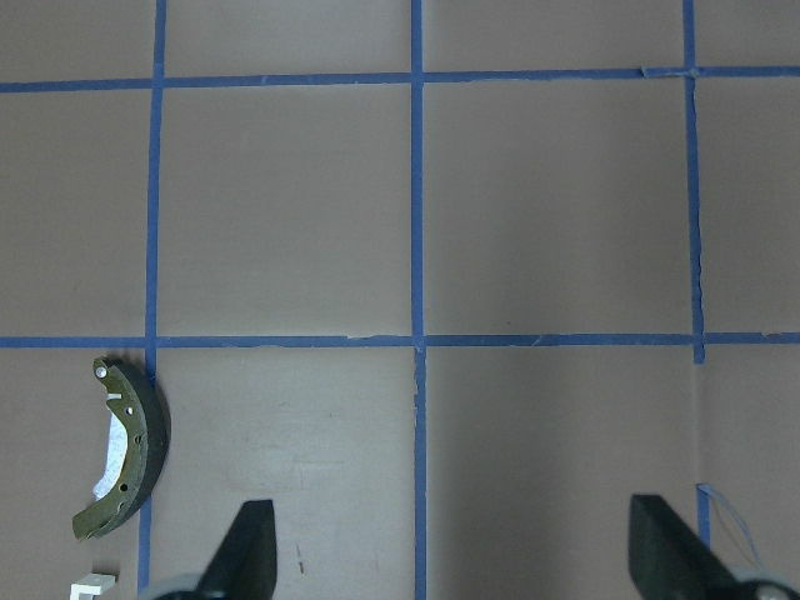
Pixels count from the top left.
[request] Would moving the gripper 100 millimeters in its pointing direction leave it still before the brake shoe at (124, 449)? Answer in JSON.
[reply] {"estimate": true}
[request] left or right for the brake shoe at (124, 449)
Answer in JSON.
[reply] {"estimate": "left"}
